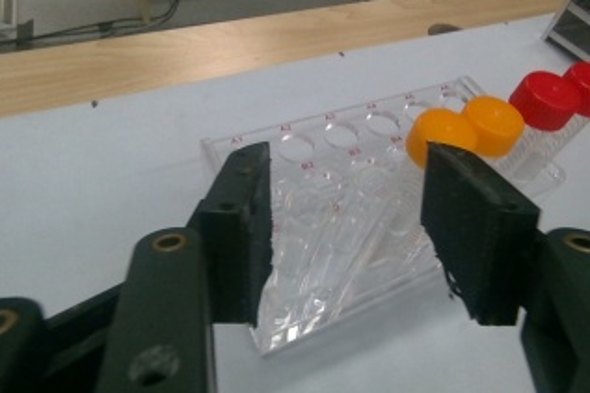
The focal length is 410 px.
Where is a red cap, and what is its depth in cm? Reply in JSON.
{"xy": [546, 99], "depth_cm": 13.7}
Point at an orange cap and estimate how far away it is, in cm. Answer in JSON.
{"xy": [442, 127], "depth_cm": 12.9}
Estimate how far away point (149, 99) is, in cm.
29.1
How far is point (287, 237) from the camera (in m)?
0.158
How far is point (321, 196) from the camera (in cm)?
17.1
